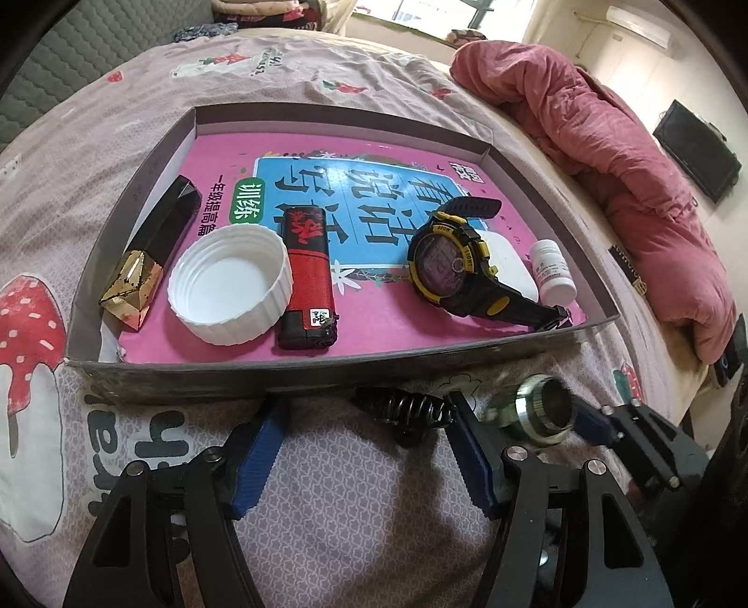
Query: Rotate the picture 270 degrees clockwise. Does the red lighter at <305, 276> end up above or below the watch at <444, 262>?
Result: below
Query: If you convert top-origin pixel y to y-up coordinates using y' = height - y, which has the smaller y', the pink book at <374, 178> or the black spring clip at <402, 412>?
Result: the black spring clip
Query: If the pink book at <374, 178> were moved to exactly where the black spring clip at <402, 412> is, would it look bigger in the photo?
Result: yes
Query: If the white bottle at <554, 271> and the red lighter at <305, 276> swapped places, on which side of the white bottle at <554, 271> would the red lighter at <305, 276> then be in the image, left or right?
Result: right
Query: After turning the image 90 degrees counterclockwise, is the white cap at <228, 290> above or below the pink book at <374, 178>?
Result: below
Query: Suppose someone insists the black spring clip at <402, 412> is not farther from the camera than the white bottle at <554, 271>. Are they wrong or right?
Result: right
